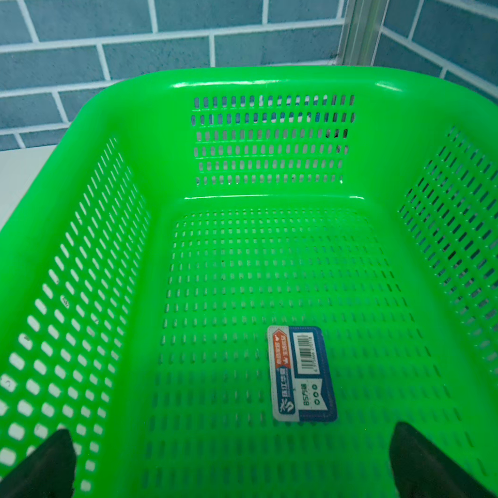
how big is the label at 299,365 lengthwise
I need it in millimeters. Looks like 53 mm.
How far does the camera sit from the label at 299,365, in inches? Approximately 7.5 in.
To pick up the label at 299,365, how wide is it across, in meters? Looks like 0.035 m.
